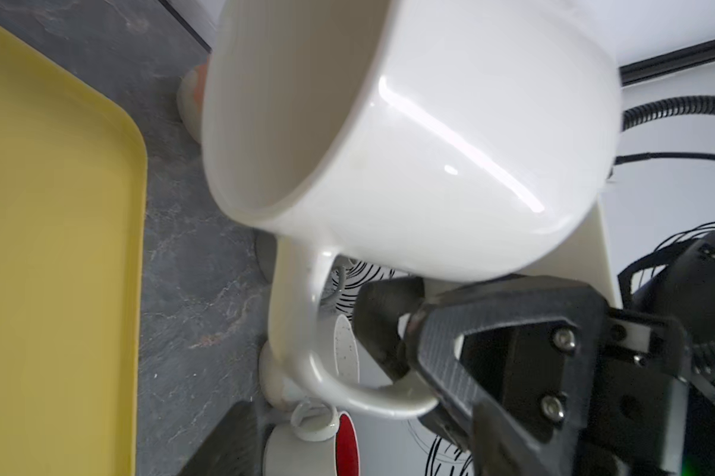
<question>With pixel rows counted downward from the top edge, which has the smaller row number, the handle at <406, 399> or the white mug at <413, 110>?</question>
<answer>the white mug</answer>
<question>When painting this scene from back to front, would the handle at <406, 399> be painted after the white mug at <413, 110>?</question>
<answer>no</answer>
